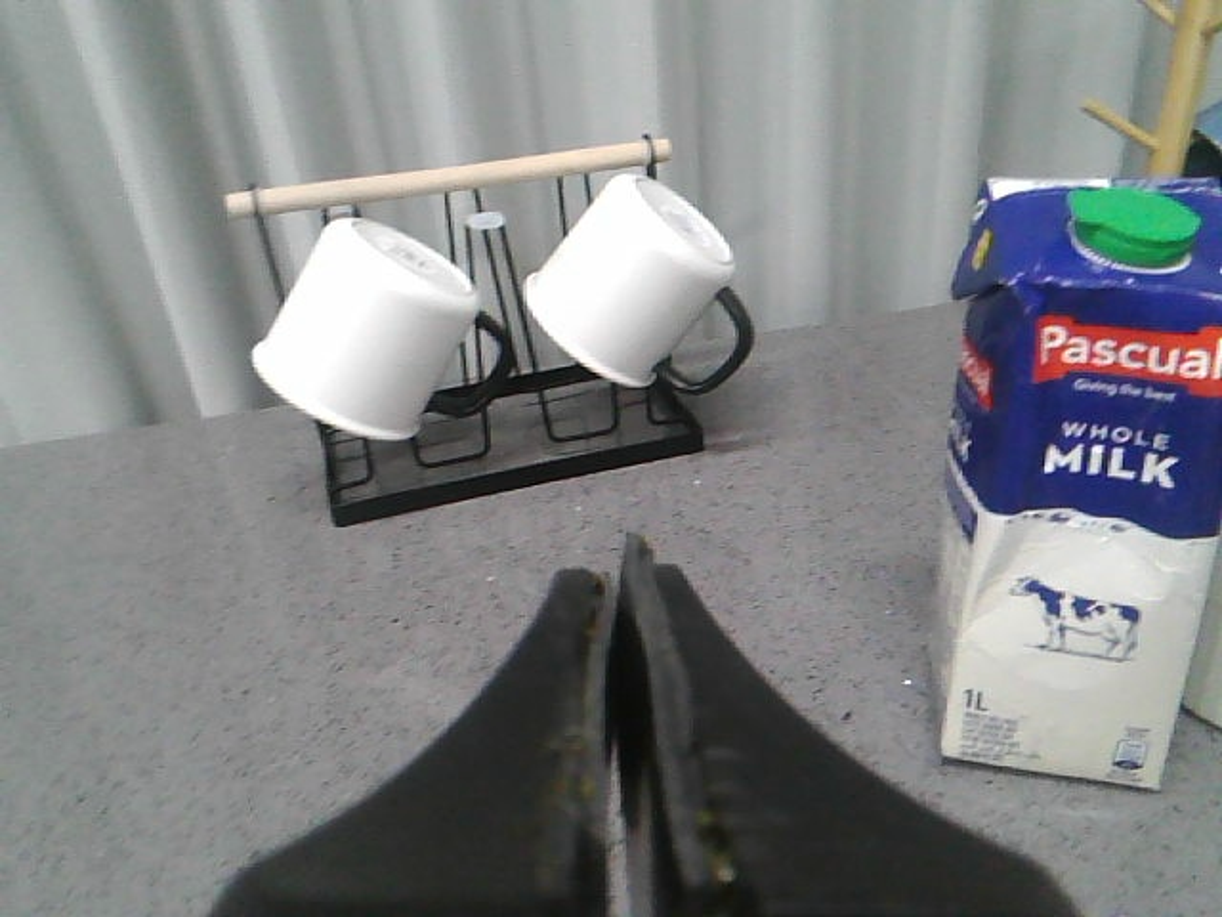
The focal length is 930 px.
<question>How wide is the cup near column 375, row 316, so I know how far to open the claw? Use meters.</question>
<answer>Best guess: 0.125 meters.</answer>
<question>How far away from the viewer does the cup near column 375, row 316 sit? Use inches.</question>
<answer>About 17.9 inches.</answer>
